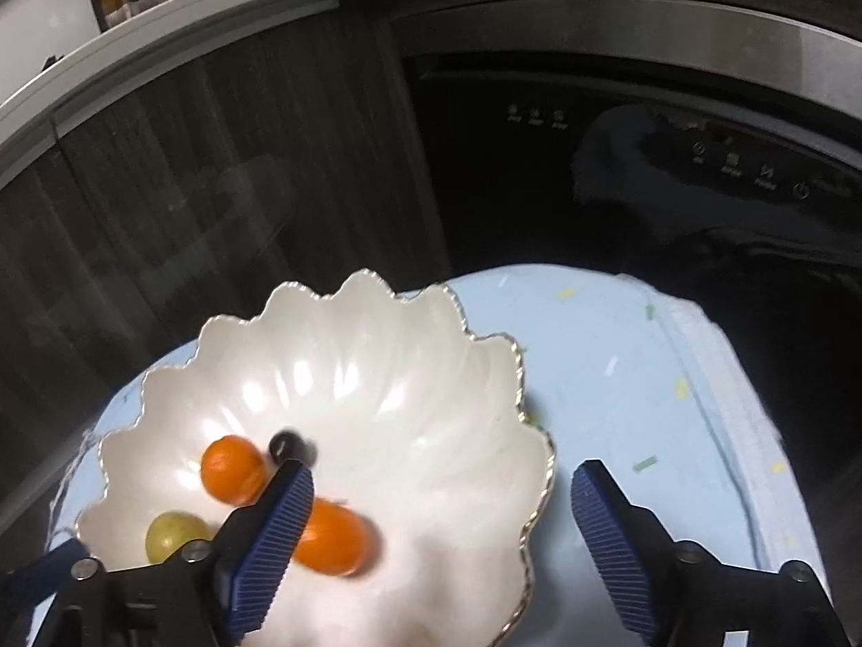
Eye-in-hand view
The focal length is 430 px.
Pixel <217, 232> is 7 centimeters above the tabletop.
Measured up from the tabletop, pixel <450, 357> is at 5 centimeters.
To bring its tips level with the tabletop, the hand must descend 10 centimeters.
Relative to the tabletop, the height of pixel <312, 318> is 5 centimeters.
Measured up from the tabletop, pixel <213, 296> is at 0 centimeters.
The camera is 22 centimeters above the tabletop.
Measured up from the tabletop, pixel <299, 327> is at 5 centimeters.
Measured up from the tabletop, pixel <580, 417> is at 0 centimeters.
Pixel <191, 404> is 5 centimeters above the tabletop.
